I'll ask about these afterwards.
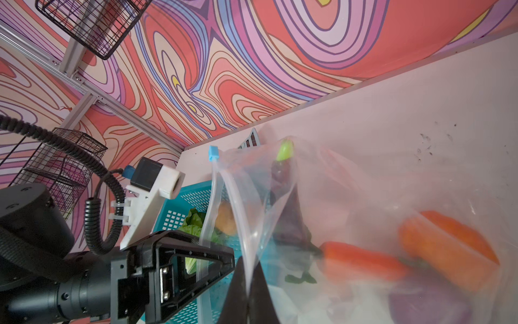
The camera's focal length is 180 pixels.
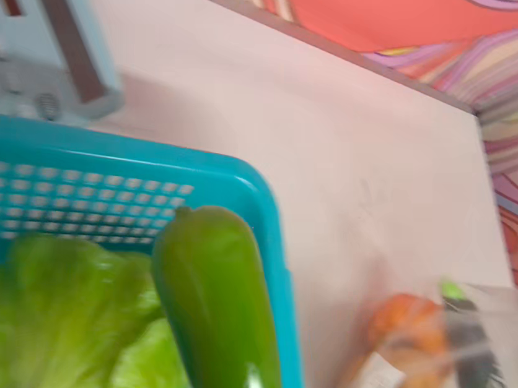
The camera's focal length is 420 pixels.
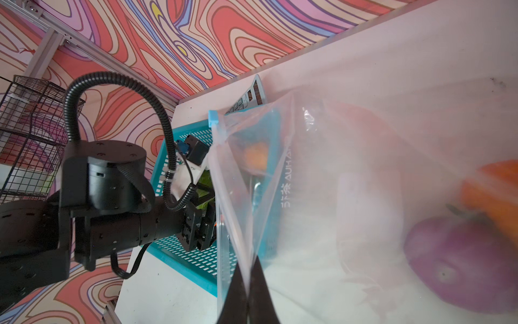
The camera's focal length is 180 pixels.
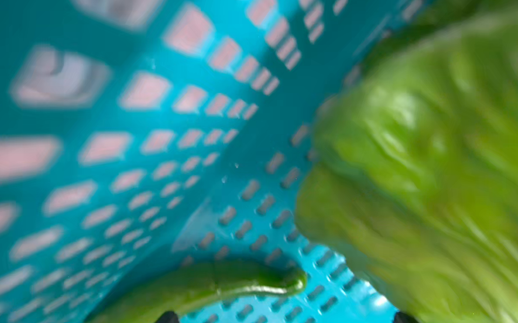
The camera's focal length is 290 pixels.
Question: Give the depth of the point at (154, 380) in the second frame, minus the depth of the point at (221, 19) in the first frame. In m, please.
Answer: -0.220

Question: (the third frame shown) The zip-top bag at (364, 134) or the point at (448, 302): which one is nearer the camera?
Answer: point at (448, 302)

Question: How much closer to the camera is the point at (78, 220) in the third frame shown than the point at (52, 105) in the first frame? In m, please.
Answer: 0.400

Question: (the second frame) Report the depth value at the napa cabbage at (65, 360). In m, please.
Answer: 0.182

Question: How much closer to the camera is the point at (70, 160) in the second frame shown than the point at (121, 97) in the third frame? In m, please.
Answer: 0.468

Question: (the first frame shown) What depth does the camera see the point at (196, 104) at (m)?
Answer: 0.646

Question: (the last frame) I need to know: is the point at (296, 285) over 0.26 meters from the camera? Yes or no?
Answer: no

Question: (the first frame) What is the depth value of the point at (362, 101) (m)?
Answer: 0.402

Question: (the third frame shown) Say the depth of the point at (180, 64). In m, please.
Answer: 0.595

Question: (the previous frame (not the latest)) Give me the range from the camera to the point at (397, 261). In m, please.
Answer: 0.218

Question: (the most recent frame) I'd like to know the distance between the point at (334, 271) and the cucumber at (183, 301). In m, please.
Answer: 0.070

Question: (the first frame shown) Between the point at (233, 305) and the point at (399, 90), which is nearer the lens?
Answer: point at (233, 305)

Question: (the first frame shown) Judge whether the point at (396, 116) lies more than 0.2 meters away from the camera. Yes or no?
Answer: yes

